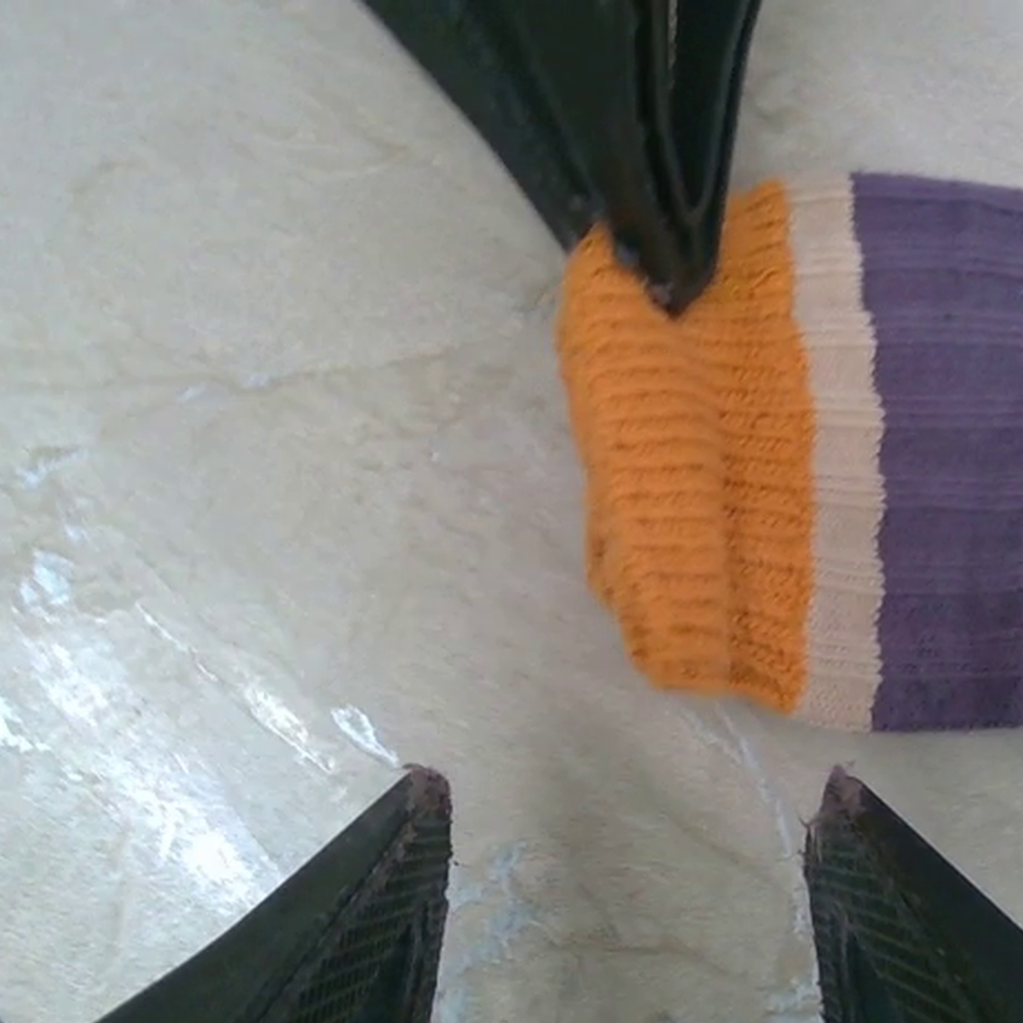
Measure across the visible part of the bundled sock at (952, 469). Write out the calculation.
Physical span ≈ 9.1 cm
Edges: (944, 729), (962, 185)
Span in the image = sqrt((962 - 944)^2 + (729 - 185)^2) = 544 px
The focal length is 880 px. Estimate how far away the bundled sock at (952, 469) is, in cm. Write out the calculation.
Distance = focal length * physical span / span in the image = 880 * 9.1 / 544 = 14.7 cm
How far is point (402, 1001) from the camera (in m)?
0.085
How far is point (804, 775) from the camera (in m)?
0.133
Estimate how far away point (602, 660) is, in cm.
13.4
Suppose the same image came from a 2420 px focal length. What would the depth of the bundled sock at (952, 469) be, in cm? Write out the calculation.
Distance = focal length * physical span / span in the image = 2420 * 9.1 / 544 = 40.5 cm
